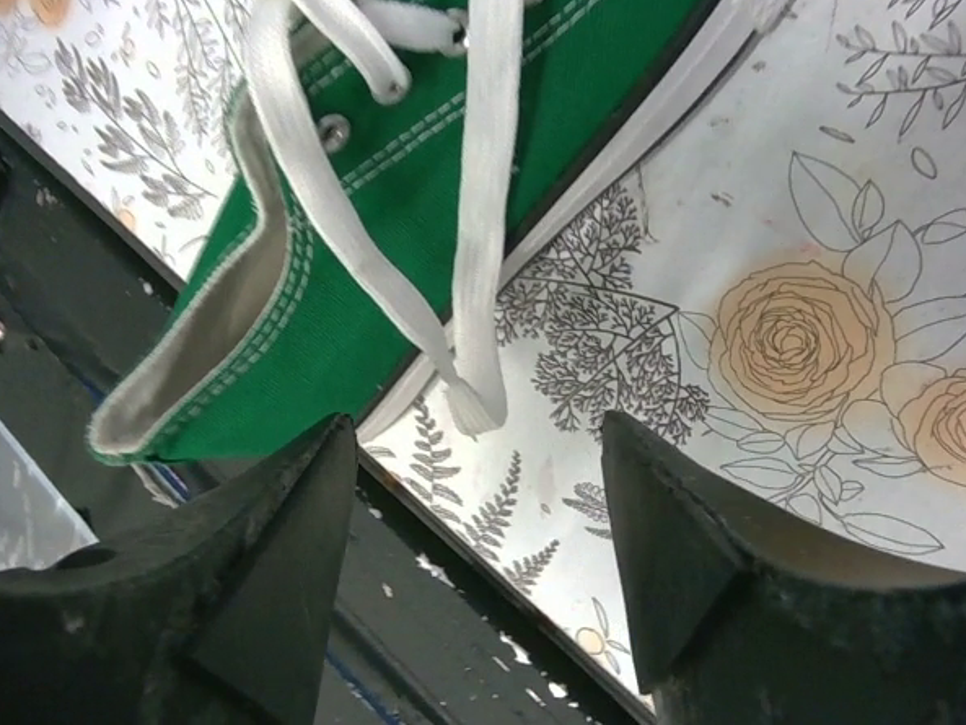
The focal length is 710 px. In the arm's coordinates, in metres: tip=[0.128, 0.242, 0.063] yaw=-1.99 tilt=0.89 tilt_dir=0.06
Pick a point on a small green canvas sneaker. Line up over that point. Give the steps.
Small green canvas sneaker: at (471, 77)
Where the gripper would land: (578, 386)
Error right in the picture ≈ -0.003 m
Error up in the picture ≈ 0.073 m
Picture right, in the arm's axes = (cos(yaw), sin(yaw)) = (cos(-1.99), sin(-1.99)) = (-0.407, -0.913)
Picture up, in the arm's axes = (-sin(yaw), cos(yaw)) = (0.913, -0.407)
Move = error right × picture right + error up × picture up = -0.003 × (-0.407, -0.913) + 0.073 × (0.913, -0.407) = (0.068, -0.027) m
New position = tip + move = (0.128, 0.242) + (0.068, -0.027) = (0.196, 0.215) m
Length of the move = √(0.068² + (-0.027)²) = 0.073 m
Lined up before moving (within 0.02 m)? 0.073 ≥ 0.02, so no
